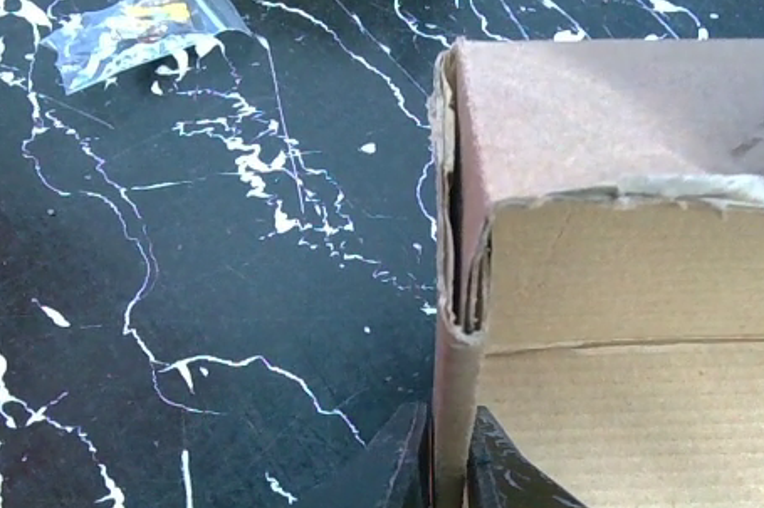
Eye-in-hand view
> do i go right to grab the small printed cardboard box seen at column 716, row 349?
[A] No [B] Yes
[B] Yes
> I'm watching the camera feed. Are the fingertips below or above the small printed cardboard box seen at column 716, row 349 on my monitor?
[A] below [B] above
[A] below
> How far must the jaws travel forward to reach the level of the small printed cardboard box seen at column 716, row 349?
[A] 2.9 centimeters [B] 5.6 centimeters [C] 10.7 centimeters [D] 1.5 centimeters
[A] 2.9 centimeters
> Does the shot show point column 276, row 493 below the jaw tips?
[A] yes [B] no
[A] yes
